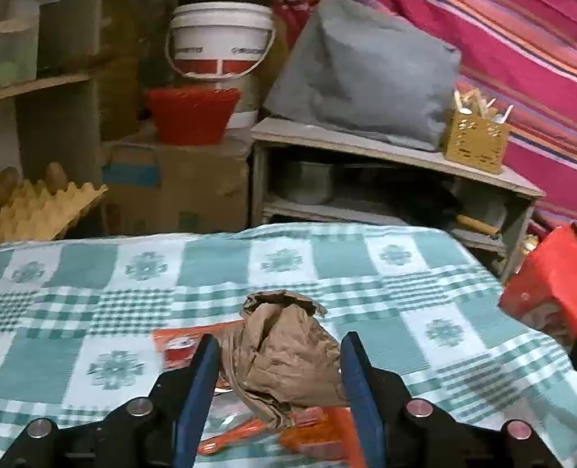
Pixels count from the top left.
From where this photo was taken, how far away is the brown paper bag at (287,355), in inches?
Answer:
around 4.0 inches
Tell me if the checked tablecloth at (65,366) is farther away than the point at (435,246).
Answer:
no
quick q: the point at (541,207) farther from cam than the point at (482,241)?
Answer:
yes
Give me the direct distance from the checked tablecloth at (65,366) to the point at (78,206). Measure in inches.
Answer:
around 18.6 inches
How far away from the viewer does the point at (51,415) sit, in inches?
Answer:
around 7.5 inches
